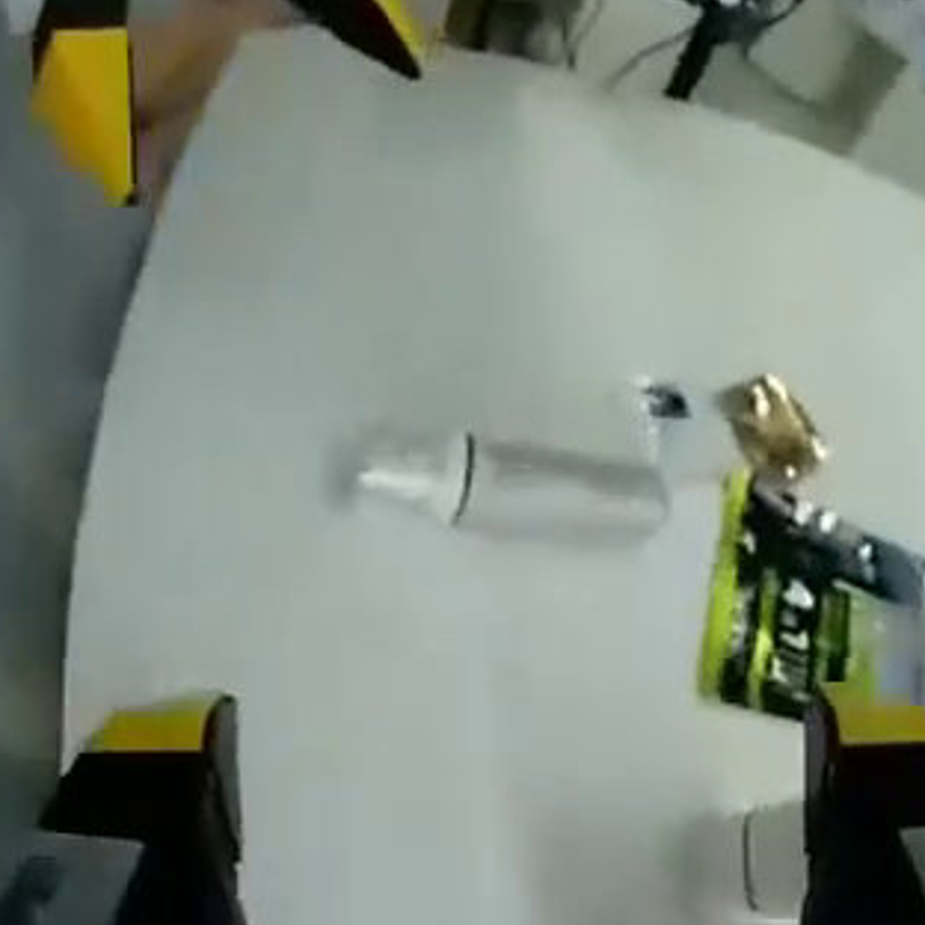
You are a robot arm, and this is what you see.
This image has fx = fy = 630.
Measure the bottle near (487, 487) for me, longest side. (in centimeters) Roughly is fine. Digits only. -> 12
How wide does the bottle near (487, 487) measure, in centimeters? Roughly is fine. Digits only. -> 4
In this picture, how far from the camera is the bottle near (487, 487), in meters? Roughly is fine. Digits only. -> 0.23
